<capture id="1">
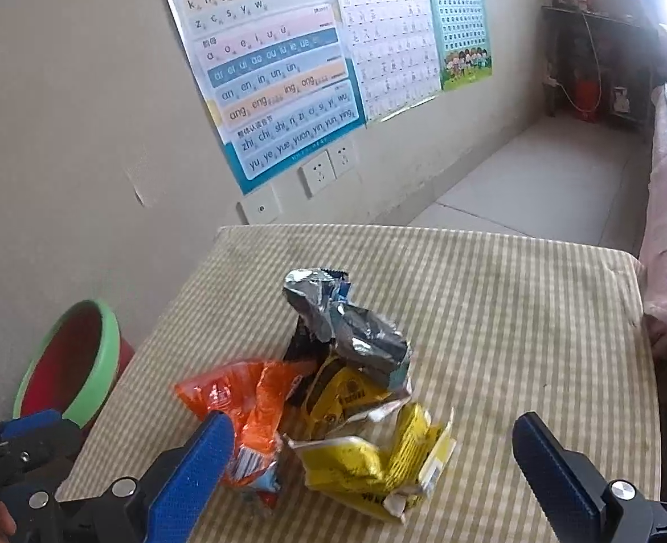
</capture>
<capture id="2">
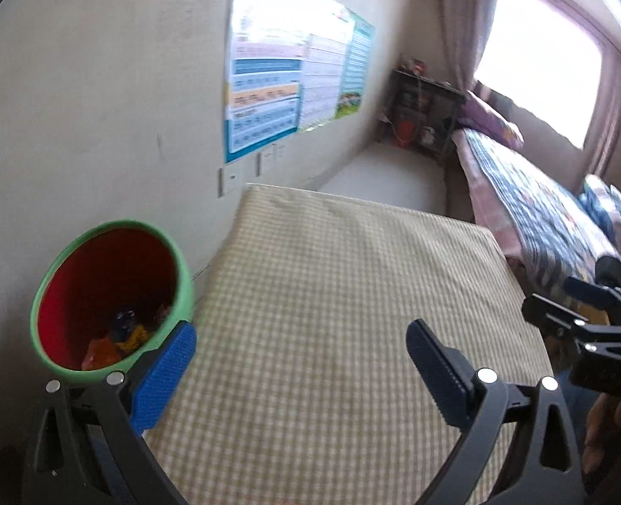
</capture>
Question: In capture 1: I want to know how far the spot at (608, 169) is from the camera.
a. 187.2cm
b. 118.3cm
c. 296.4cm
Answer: b

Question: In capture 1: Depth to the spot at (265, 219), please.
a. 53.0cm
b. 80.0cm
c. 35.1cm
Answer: b

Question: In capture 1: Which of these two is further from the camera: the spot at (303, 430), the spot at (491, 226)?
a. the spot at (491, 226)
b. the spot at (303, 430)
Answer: a

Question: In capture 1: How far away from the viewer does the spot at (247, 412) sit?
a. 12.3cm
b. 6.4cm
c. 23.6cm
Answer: c

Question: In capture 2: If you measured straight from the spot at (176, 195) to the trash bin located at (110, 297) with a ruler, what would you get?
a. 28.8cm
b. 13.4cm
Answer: a

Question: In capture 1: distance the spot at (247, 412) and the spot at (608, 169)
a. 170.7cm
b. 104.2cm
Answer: a

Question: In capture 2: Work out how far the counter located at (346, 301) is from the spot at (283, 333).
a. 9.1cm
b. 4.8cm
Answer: a

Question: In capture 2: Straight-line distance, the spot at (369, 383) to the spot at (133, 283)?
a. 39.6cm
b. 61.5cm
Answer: a

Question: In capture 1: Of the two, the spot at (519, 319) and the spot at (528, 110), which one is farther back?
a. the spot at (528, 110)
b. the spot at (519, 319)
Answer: a

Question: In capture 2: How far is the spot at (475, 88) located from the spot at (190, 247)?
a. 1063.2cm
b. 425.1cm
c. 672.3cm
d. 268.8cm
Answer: d

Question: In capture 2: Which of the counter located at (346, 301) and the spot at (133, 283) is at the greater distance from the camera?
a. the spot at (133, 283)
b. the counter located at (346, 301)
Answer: a

